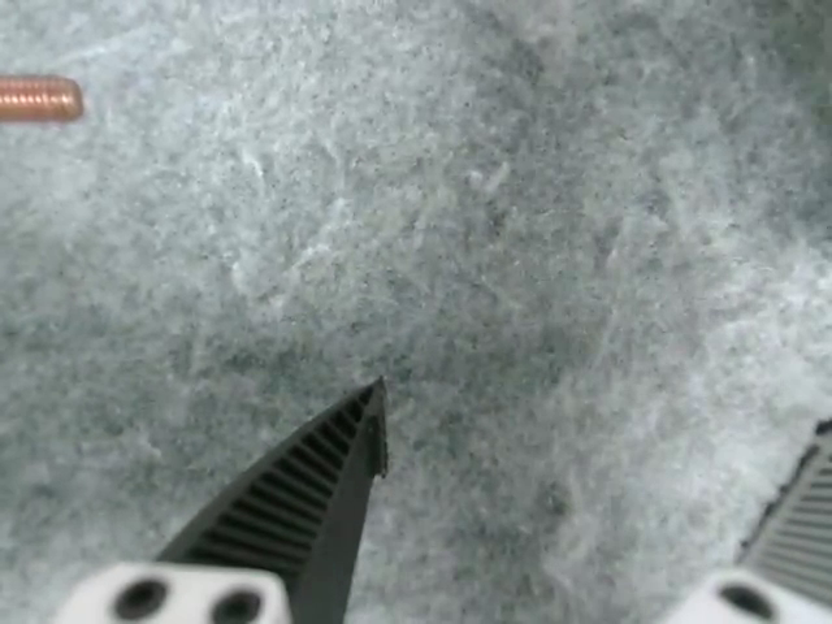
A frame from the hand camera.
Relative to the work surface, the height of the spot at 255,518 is 4.8 centimetres.
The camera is 14.2 centimetres above the work surface.
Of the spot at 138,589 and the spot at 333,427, the spot at 333,427 is lower.
